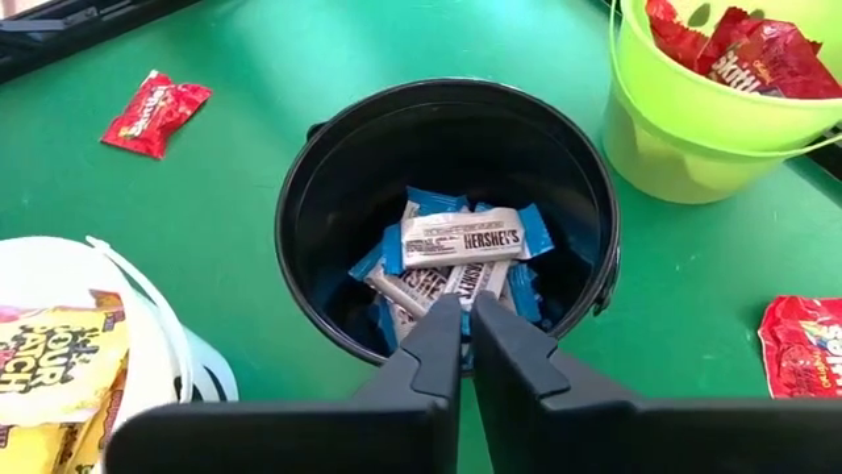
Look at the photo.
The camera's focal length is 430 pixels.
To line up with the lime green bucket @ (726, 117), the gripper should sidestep right.
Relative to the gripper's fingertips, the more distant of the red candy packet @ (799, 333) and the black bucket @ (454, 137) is the red candy packet.
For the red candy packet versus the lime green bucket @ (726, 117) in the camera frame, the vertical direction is down.
